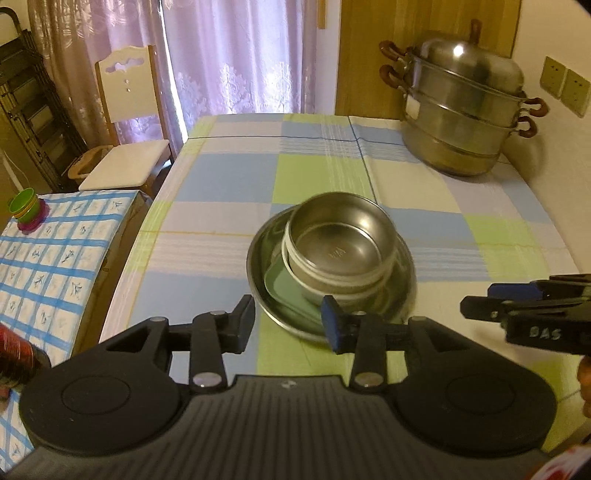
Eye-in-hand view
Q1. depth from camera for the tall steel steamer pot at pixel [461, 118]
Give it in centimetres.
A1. Approximately 41.5 centimetres.

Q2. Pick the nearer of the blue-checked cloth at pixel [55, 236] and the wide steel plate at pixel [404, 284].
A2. I'd say the wide steel plate.

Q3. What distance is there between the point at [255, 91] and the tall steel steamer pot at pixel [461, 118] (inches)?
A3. That's roughly 52.6 inches.

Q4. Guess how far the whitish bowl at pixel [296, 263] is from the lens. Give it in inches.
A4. 10.6 inches or so.

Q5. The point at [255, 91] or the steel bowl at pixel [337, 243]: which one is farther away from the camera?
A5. The point at [255, 91] is more distant.

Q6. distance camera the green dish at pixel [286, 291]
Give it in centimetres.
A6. It's roughly 34.2 centimetres from the lens.

